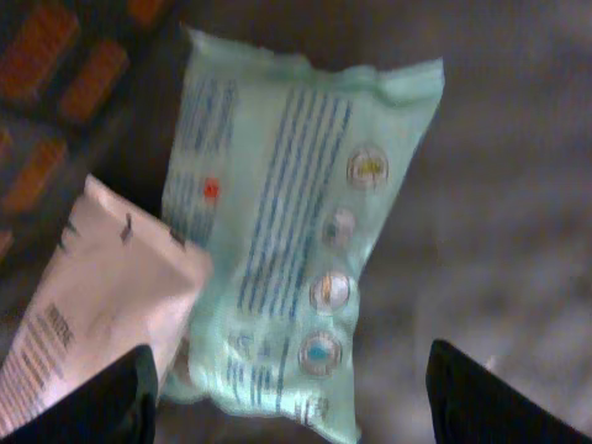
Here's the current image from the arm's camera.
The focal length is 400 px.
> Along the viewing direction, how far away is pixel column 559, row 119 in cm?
13.7
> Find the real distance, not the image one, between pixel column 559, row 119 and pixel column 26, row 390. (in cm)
19.2
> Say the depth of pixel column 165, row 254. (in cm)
11.0
